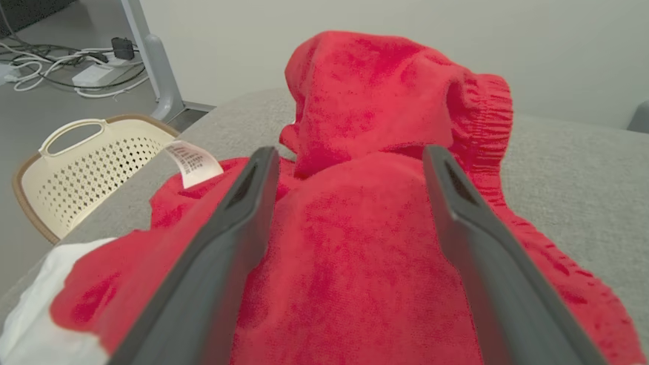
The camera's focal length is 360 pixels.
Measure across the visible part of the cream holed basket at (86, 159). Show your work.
Actual span ≈ 24.7 cm
Endpoints: (25, 214), (137, 115)
Apparent span = √((137 − 25)² + (214 − 115)²) = 149 px
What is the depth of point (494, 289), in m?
0.065
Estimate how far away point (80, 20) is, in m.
1.557
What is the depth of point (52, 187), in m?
0.621
